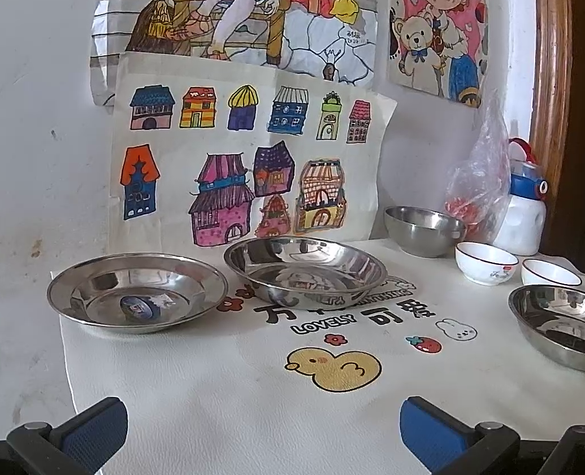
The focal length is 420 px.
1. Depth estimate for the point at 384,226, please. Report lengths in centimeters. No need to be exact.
65 centimeters
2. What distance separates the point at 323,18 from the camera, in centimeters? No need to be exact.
50 centimeters
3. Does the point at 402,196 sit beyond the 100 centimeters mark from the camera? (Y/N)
N
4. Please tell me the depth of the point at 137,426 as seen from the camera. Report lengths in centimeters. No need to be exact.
22 centimeters
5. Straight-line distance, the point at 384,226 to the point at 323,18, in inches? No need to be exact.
13 inches
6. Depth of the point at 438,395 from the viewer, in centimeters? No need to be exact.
28 centimeters
